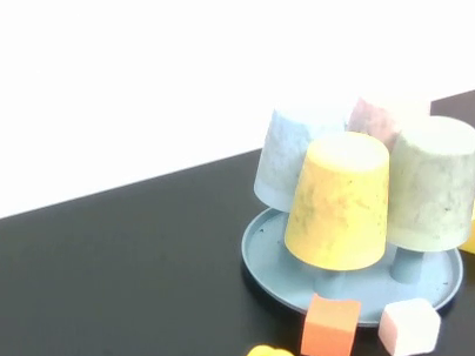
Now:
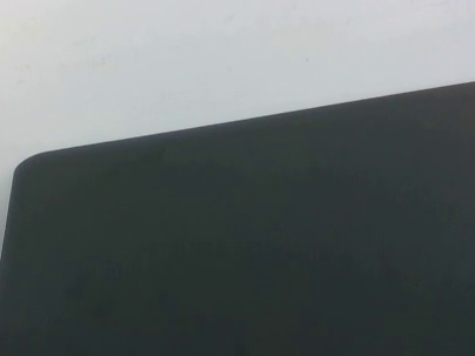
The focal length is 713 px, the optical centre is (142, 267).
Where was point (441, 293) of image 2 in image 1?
out of view
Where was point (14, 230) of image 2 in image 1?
out of view
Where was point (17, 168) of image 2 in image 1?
out of view
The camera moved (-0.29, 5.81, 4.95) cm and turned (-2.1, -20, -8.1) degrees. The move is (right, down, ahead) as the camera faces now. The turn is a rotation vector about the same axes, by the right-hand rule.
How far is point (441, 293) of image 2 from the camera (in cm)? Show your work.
In image 1: out of view, so can't triangulate
Estimated depth ≈ 44.7 cm
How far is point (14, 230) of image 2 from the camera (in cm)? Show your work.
In image 1: out of view, so can't triangulate
Estimated depth ≈ 53.8 cm
